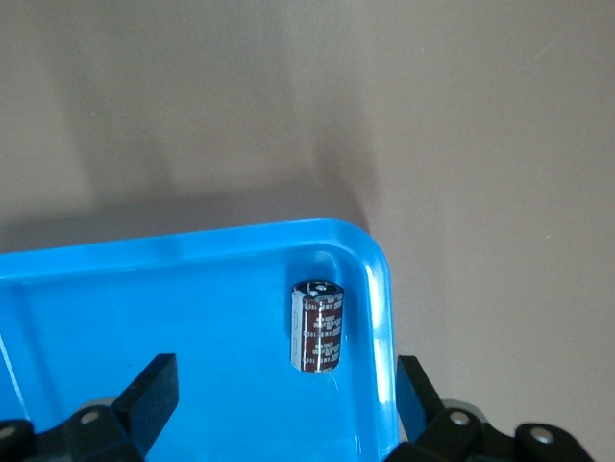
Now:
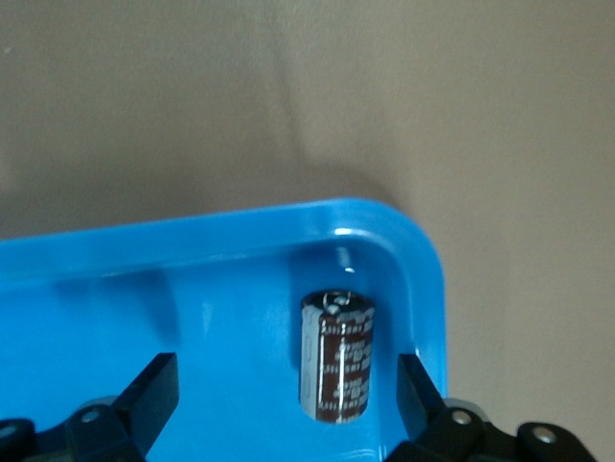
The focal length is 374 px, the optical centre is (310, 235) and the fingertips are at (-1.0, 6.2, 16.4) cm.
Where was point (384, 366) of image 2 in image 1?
[352, 336]
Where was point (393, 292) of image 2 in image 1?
[356, 282]
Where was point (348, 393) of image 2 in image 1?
[323, 351]
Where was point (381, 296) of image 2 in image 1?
[349, 286]
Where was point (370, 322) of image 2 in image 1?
[339, 303]
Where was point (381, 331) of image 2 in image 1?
[349, 311]
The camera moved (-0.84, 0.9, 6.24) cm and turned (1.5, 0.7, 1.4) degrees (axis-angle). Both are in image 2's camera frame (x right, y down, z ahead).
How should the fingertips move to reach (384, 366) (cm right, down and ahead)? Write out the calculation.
Match in image 1: (352, 336)
Lens distortion: small
With the camera's turn undone = (352, 336) rotated by (-1.5, -0.7, -1.4) degrees = (350, 345)
Shift in x = 350 − 384 = -34 px
Pixels from centre = 350 − 310 = 40 px
Depth = (focal length × move right − pixels from centre × move ahead) ÷ shift = (374 × (-0.84) − 40 × 6.24) ÷ (-34) = (-314.16 − 249.6) ÷ (-34) = -563.76 ÷ (-34) = 16.6 cm
Right of the camera = (x − centre x) × depth ÷ focal length = (384 − 310) × 16.6 ÷ 374 = 3.3 cm
Down from the camera = (y − centre y) × depth ÷ focal length = (366 − 235) × 16.6 ÷ 374 = 5.8 cm
From the fingertips = (right, down, depth) − fingertips = (3.3, 5.8, 16.6) − (-1.0, 6.2, 16.4) = (4.3, -0.4, 0.2) cm
Would the fingertips close on that exact spot? maybe
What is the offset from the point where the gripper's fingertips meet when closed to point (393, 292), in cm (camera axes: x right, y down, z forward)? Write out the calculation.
Match in image 1: (356, 282)
Lens distortion: small
With the camera's turn undone = (356, 282) rotated by (-1.5, -0.7, -1.4) degrees = (353, 291)
Shift in x = 353 − 393 = -40 px
Pixels from centre = 353 − 310 = 43 px
Depth = (focal length × move right − pixels from centre × move ahead) ÷ shift = (374 × (-0.84) − 43 × 6.24) ÷ (-40) = (-314.16 − 268.32) ÷ (-40) = -582.48 ÷ (-40) = 14.6 cm
Right of the camera = (x − centre x) × depth ÷ focal length = (393 − 310) × 14.6 ÷ 374 = 3.2 cm
Down from the camera = (y − centre y) × depth ÷ focal length = (292 − 235) × 14.6 ÷ 374 = 2.2 cm
From the fingertips = (right, down, depth) − fingertips = (3.2, 2.2, 14.6) − (-1.0, 6.2, 16.4) = (4.2, -4.0, -1.8) cm
Would the fingertips close on that exact spot? no
